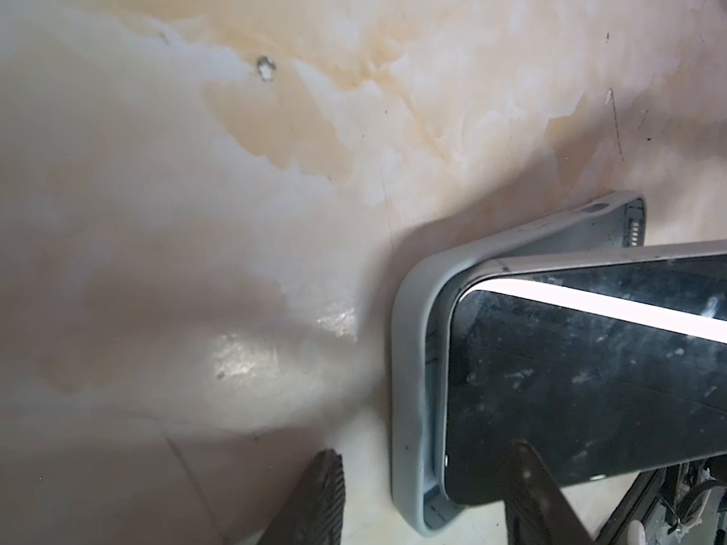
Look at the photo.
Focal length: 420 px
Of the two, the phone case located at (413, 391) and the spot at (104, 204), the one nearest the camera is the spot at (104, 204).
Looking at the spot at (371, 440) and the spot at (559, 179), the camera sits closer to the spot at (371, 440).
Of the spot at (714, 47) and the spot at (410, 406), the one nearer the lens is the spot at (410, 406).
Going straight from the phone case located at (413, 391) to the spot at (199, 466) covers 4.6 centimetres.
